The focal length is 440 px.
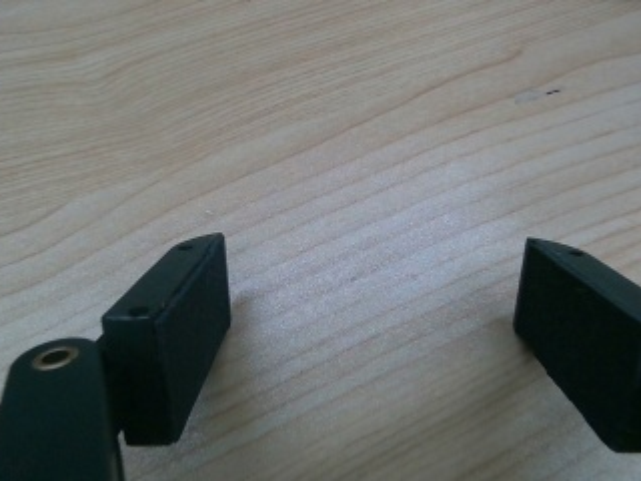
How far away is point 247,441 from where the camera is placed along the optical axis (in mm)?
94

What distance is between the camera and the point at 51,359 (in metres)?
0.061

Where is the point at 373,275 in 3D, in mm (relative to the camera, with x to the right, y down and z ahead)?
(14, 9, 112)

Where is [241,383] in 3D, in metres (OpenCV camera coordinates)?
(-0.018, 0.033, 0.100)

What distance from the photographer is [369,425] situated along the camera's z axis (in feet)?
0.311

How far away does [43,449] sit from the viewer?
0.046m

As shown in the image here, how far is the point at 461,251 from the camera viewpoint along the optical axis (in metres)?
0.115

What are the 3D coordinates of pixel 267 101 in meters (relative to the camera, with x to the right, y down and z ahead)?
(-0.017, -0.045, 0.142)

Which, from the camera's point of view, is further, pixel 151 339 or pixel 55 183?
pixel 55 183

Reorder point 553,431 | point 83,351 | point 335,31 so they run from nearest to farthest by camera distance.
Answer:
point 83,351 → point 553,431 → point 335,31

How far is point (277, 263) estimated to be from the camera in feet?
0.375

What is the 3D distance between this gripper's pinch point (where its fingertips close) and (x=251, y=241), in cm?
3.2

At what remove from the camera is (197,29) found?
16.1 centimetres

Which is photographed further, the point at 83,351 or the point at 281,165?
the point at 281,165

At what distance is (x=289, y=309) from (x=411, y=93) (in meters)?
0.084

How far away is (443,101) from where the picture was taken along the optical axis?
141 mm

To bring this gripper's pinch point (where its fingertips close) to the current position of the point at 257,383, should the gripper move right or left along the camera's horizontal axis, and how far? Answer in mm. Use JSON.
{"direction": "left", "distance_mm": 27}

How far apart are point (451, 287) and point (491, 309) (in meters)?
0.011

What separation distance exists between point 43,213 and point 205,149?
0.048 m

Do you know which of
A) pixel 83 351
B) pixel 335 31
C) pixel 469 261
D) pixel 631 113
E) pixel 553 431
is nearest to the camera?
pixel 83 351

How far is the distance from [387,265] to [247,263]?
3.7 centimetres

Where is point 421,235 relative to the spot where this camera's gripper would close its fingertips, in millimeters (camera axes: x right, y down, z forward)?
(15, -9, 4)

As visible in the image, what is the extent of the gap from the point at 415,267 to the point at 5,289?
10.5cm

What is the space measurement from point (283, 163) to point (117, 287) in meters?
0.057

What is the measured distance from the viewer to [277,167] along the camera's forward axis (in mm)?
129

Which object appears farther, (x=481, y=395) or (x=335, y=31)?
(x=335, y=31)

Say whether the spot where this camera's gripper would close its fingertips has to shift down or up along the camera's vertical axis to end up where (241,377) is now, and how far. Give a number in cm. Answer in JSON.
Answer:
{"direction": "down", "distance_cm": 2.4}
